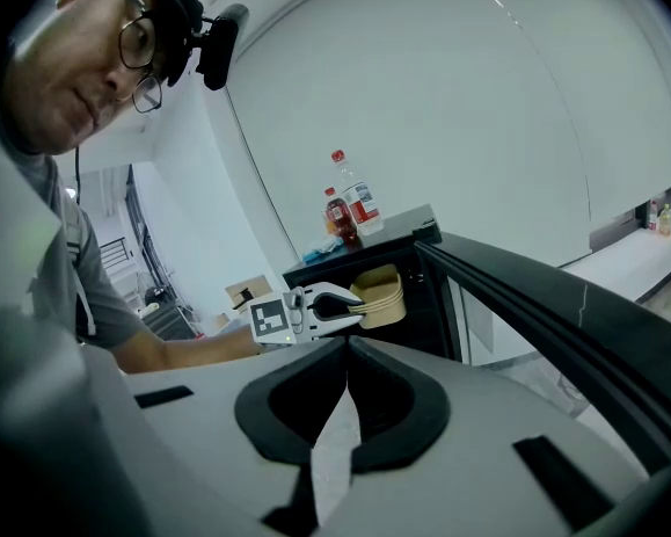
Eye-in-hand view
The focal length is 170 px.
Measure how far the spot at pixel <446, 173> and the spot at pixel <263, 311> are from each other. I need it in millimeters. Roughly 811 millimeters
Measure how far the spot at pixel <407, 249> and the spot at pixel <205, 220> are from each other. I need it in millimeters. Roughly 1329 millimeters
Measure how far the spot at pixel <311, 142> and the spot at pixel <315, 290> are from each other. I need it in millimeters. Roughly 796 millimeters
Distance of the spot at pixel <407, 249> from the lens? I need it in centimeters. Roughly 26.2 centimeters
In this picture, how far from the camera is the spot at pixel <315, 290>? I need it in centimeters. Roughly 33.3 centimeters
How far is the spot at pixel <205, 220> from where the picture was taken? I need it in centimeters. Roughly 106.0 centimeters
